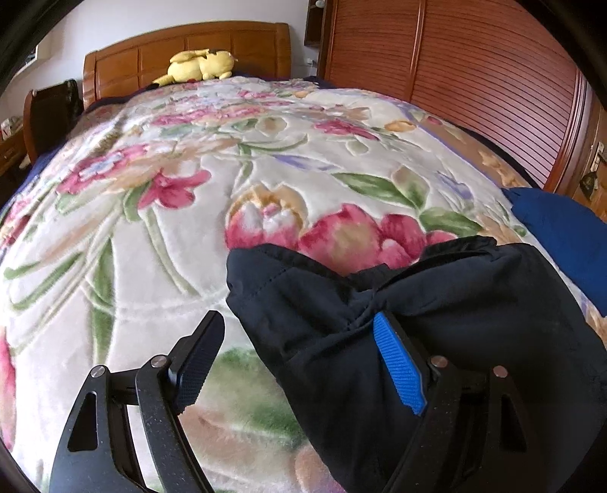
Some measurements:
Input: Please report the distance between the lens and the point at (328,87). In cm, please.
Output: The camera is 101.4 cm from the point at (328,87).
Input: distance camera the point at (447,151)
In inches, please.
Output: It's 16.2 in away.
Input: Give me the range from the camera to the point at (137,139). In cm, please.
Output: About 40.1 cm.
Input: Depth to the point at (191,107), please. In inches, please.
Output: It's about 25.0 in away.
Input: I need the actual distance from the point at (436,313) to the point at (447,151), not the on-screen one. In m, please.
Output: roughly 0.478 m
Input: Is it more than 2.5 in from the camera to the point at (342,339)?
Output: Yes
